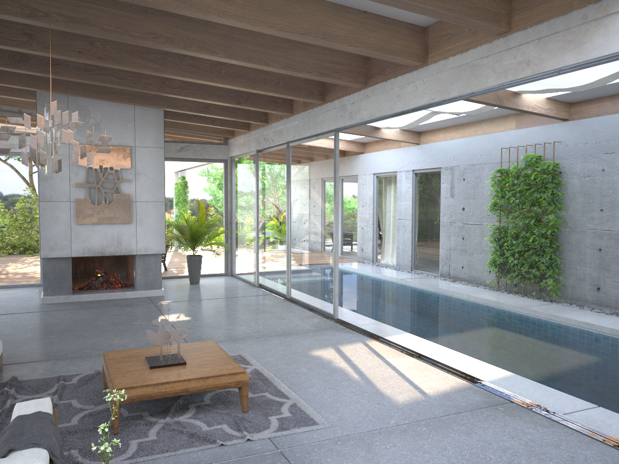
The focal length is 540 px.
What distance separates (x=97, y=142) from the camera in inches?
362

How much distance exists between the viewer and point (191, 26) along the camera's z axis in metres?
5.68

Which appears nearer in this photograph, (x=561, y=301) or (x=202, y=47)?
(x=202, y=47)

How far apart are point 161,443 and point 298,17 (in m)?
3.77

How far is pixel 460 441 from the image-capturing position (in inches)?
152

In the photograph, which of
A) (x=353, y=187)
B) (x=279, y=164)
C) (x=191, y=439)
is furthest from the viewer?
(x=353, y=187)

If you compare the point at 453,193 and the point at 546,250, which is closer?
the point at 546,250

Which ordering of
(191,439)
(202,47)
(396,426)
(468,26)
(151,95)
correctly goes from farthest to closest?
1. (151,95)
2. (202,47)
3. (468,26)
4. (396,426)
5. (191,439)

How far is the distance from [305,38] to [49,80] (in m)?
5.19

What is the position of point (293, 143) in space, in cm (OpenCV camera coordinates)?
(-27, -151, 914)

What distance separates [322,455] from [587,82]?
6277 millimetres

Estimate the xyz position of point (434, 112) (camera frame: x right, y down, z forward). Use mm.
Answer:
(2420, -2326, 10393)

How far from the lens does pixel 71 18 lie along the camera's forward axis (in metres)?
5.21

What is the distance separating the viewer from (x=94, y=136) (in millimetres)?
9166

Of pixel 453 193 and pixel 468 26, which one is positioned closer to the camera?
pixel 468 26

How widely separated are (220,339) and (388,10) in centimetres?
424

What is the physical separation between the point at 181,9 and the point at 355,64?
8.46ft

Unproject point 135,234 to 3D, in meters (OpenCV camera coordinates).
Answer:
(-3.09, 0.04, 9.53)

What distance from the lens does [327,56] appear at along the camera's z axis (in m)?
6.36

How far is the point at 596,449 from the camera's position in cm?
373

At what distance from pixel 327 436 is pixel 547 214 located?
7.04m

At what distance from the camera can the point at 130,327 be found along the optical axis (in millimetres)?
7293

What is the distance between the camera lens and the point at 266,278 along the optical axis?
10.6m
